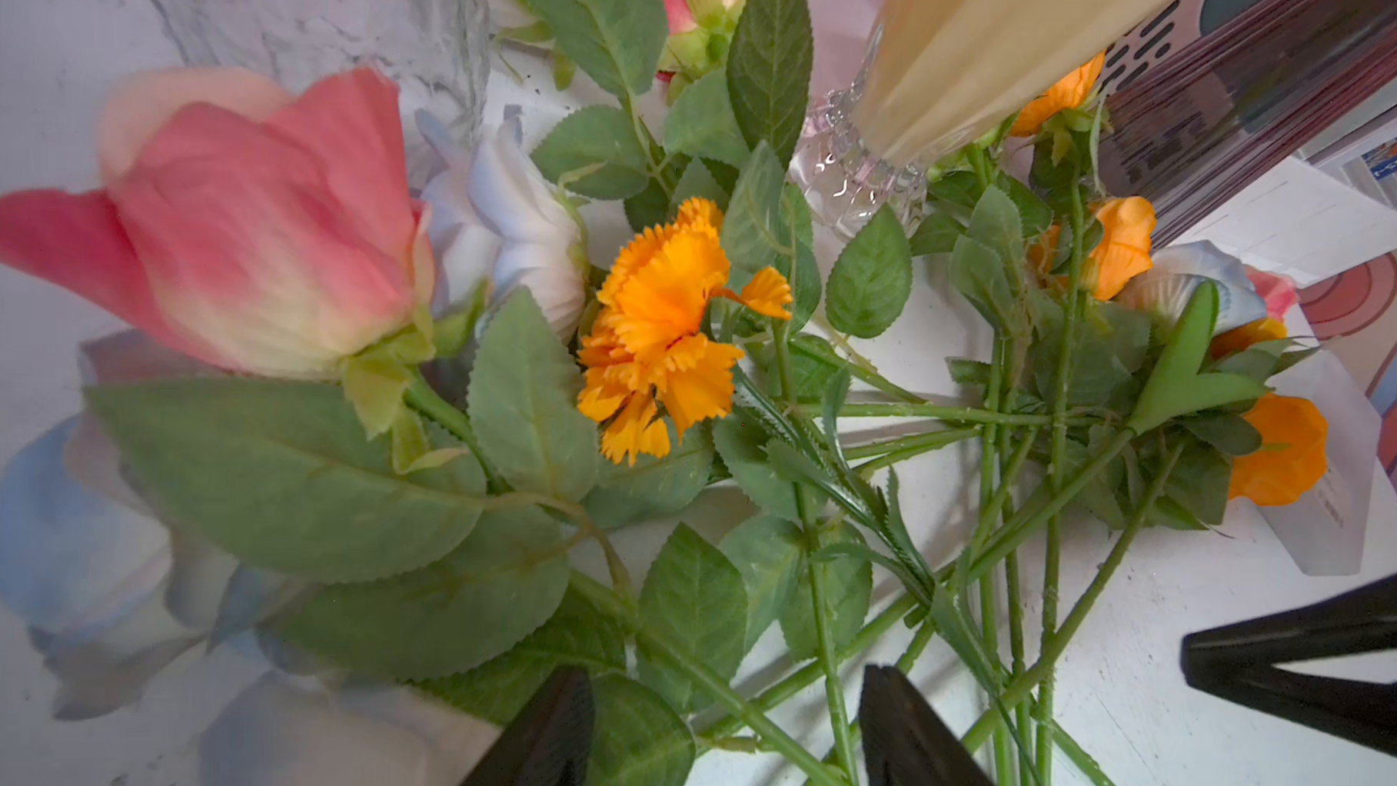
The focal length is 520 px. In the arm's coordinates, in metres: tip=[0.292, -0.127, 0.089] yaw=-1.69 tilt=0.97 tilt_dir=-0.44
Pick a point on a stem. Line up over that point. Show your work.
Stem: at (583, 586)
Going straight down, the gripper lands at: (662, 687)
Gap right in the image ≈ -0.018 m
Gap up in the image ≈ 0.022 m
Image right, in the arm's axes = (cos(yaw), sin(yaw)) = (cos(-1.69), sin(-1.69)) = (-0.119, -0.993)
Image up, in the arm's axes = (-sin(yaw), cos(yaw)) = (0.993, -0.119)
Move = gap right × image right + gap up × image up = -0.018 × (-0.119, -0.993) + 0.022 × (0.993, -0.119) = (0.024, 0.015) m
Goal = tip + move = (0.292, -0.127) + (0.024, 0.015) = (0.316, -0.112) m
Length of the move = √(0.024² + 0.015²) = 0.028 m
Lined up already (within 0.02 m)? 0.028 ≥ 0.02, so no
